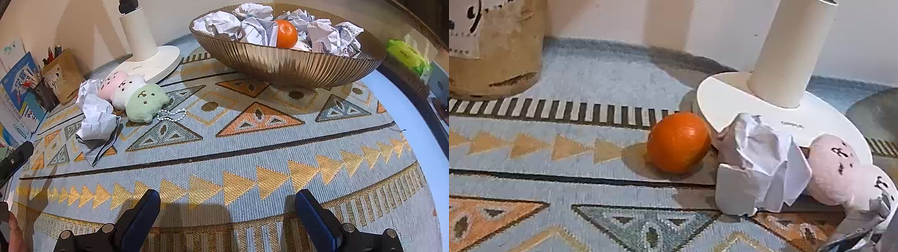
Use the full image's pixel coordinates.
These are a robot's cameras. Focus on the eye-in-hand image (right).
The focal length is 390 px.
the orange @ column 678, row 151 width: 4cm
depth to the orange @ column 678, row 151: 22cm
